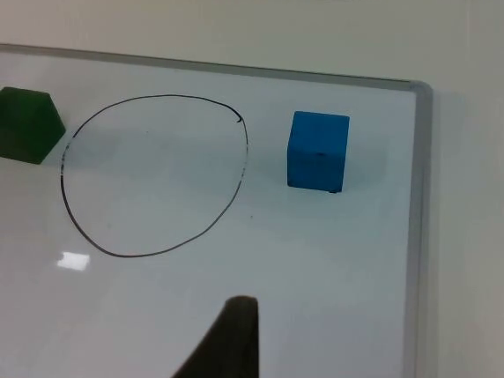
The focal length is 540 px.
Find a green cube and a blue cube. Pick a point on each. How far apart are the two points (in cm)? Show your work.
Green cube: at (32, 127), depth ≈ 49.6 cm
Blue cube: at (320, 134), depth ≈ 45.0 cm
Difference in the image plane ≈ 26.1 cm
Depth difference = 49.6 - 45.0 = 4.6 cm
Distance = √(difference in the image plane² + depth difference²) = √(26.1² + 4.6²) = 26.5 cm
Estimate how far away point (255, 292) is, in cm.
41.2
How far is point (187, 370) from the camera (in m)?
0.086
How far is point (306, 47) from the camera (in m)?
0.625
